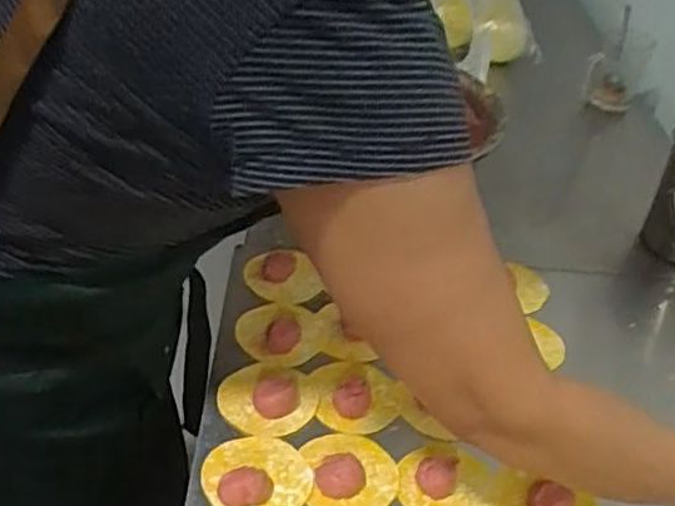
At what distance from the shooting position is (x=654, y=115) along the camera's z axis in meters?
1.156

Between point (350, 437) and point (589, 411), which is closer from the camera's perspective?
point (589, 411)

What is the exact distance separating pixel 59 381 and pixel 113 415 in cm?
6.1

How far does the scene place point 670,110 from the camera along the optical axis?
3.848 ft

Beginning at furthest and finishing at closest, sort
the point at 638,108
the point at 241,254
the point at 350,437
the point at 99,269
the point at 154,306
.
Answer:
the point at 638,108 → the point at 241,254 → the point at 350,437 → the point at 154,306 → the point at 99,269

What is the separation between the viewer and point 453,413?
0.455 meters

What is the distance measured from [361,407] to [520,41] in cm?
72.6

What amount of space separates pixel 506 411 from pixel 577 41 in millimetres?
804

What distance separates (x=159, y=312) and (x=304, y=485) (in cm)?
17.7

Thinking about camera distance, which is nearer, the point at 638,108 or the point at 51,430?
the point at 51,430

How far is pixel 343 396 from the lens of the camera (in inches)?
24.88

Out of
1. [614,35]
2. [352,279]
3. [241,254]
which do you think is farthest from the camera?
[614,35]

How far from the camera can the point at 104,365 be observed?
0.561 meters

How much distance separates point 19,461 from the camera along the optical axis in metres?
0.606

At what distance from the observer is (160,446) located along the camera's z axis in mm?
631

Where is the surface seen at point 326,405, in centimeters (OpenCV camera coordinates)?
(-1.0, 13.3, 63.4)

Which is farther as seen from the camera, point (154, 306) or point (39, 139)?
point (154, 306)

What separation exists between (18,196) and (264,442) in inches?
10.75

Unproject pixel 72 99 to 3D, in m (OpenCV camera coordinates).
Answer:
(-0.143, -0.082, 0.412)

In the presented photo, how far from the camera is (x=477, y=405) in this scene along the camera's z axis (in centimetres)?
44.5

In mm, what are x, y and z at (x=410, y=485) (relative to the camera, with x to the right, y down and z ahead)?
(59, 188, 582)

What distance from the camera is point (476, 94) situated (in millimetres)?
837

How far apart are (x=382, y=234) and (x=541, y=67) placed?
0.846 meters
